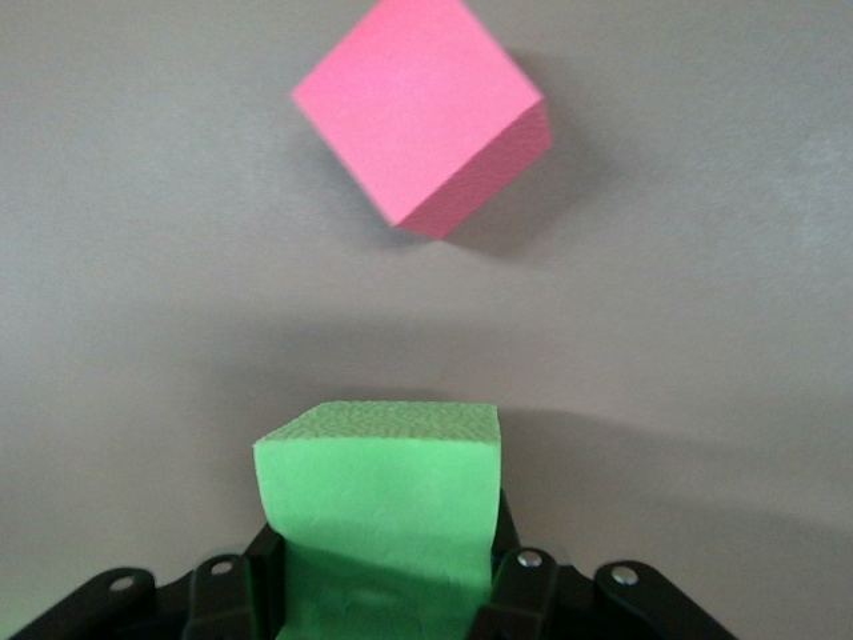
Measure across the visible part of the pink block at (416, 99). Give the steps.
True size ≈ 7.5 cm
Edge pixels: (355, 26), (493, 192)
Size in pixels = √((493 − 355)² + (192 − 26)²) = 216 px
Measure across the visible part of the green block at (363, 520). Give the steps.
True size ≈ 5.5 cm
Edge pixels: (268, 520), (495, 520)
Size in pixels = 495 − 268 = 227 px
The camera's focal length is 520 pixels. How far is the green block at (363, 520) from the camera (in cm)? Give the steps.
Distance from the camera = focal length × true size / size in pixels = 520 × 5.5 / 227 = 12.6 cm
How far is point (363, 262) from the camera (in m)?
0.235
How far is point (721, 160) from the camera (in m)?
0.192
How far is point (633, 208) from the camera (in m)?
0.202
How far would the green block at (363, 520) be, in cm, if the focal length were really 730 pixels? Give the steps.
Distance from the camera = focal length × true size / size in pixels = 730 × 5.5 / 227 = 17.7 cm
